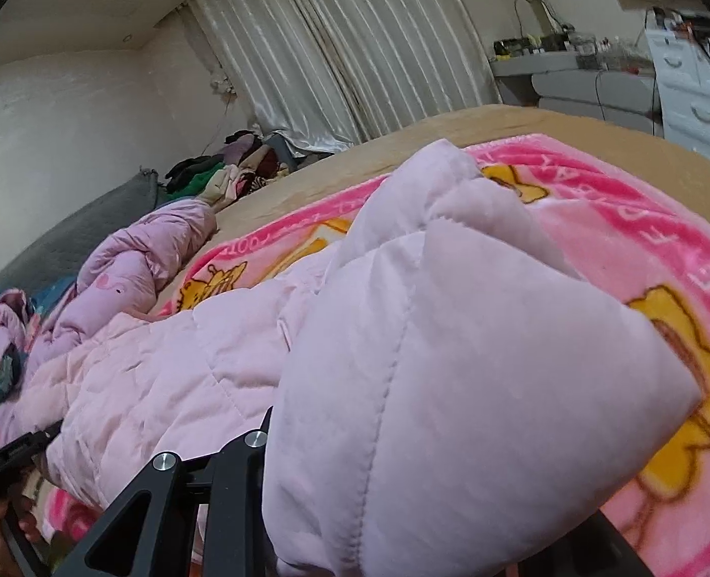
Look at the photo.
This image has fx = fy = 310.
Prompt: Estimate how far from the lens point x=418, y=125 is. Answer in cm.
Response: 141.4

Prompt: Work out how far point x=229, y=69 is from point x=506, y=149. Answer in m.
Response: 2.740

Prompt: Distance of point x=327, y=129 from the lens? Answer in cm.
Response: 242.5

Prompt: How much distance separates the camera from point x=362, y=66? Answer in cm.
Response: 213.2

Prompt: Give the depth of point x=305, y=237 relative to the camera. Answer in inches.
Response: 25.1

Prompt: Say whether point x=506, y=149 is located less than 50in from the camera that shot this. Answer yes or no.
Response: Yes

